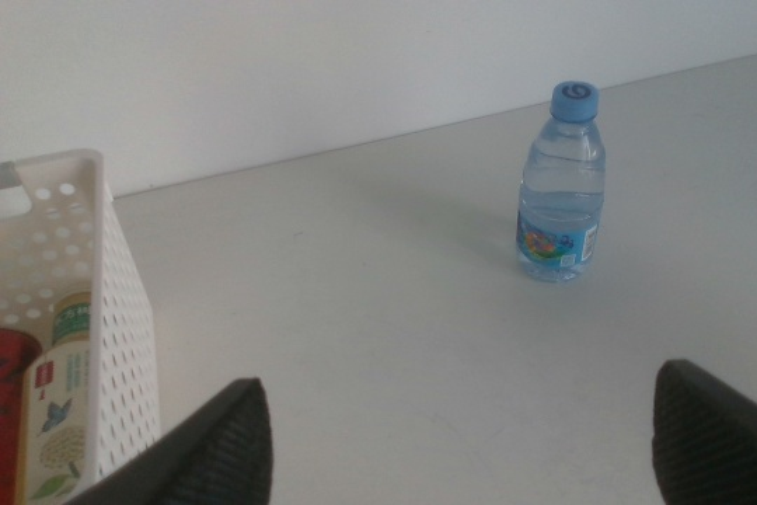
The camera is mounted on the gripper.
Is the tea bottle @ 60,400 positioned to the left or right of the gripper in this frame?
Left

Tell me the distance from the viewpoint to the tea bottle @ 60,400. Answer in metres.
0.375 m

